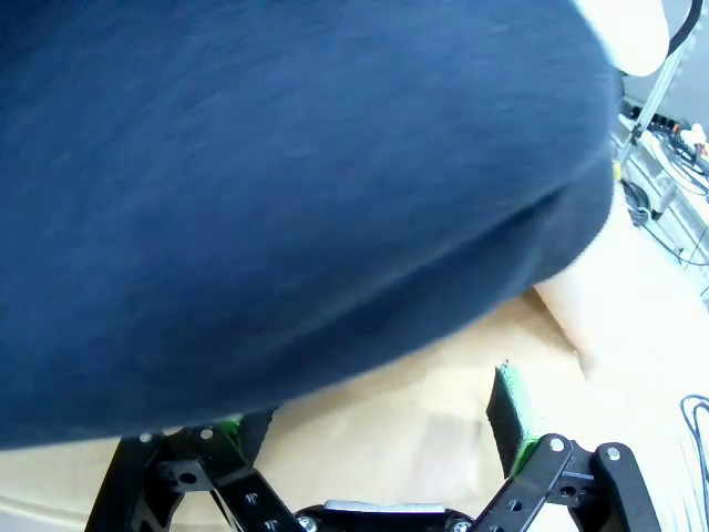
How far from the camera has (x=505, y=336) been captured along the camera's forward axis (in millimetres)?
314

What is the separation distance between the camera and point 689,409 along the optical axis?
1.404 ft

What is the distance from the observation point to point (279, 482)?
22.4 centimetres

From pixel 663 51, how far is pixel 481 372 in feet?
1.544

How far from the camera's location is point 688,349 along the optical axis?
50.0 cm

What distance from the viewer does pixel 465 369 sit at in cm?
29.1

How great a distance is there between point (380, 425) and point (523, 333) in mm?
148

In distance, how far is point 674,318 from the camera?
539mm

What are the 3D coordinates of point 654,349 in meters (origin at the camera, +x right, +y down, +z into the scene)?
(0.461, 0.120, 0.494)

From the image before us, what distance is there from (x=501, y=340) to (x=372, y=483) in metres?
0.155

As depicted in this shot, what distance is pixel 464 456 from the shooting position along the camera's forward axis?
244mm

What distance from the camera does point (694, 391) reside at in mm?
450

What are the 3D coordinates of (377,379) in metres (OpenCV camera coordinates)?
(0.015, 0.076, 0.279)

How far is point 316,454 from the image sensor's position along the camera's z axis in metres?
0.239

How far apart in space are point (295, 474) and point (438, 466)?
0.306 ft

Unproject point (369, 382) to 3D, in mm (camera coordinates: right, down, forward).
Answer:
(10, 78, 276)

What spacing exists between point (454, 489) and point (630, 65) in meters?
0.537
